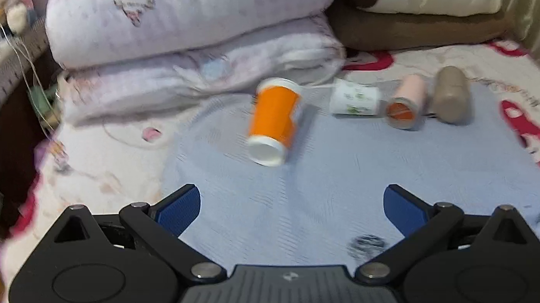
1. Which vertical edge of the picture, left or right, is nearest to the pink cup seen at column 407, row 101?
Right
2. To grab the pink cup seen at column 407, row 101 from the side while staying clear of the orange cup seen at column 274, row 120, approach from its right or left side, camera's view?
Right
